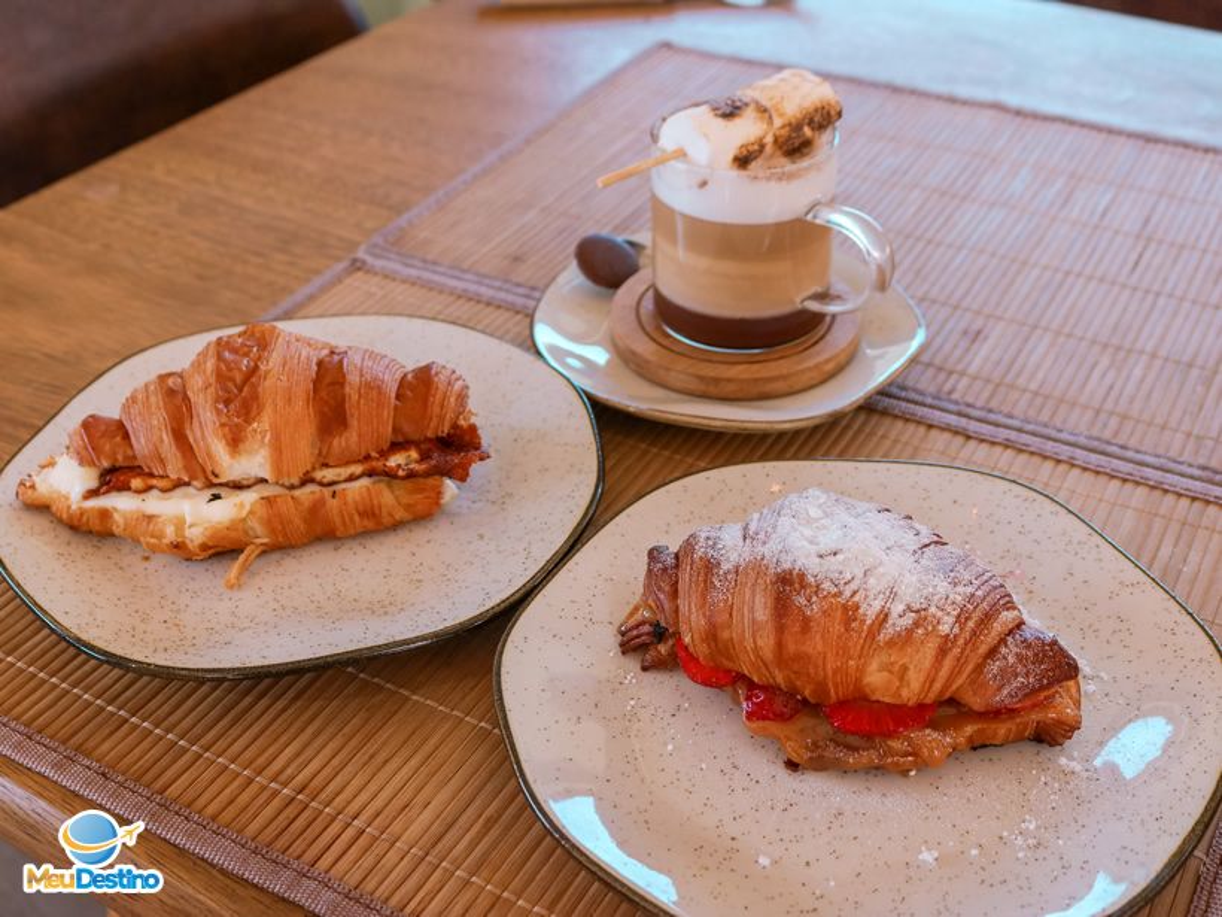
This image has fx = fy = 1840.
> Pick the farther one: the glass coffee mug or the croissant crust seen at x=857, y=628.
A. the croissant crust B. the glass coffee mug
B
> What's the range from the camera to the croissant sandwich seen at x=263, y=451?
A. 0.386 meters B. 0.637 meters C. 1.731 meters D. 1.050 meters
B
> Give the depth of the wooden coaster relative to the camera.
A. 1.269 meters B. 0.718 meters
B
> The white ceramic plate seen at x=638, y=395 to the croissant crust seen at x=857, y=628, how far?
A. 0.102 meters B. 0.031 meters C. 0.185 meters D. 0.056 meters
C
